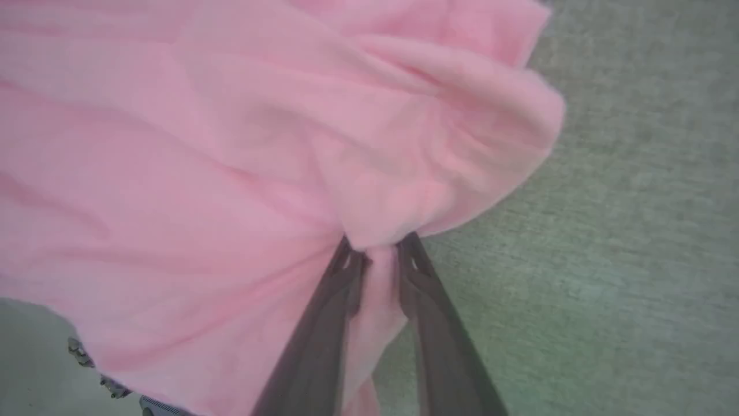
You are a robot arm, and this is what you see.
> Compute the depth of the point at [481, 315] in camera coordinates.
Approximately 8.6 cm
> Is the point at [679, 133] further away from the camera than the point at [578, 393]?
No
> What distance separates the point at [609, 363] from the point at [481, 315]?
Approximately 3.8 cm
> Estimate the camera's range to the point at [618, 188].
Approximately 6.8 cm
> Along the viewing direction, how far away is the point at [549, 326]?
Approximately 8.1 cm
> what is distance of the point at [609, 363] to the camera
Approximately 7.9 cm
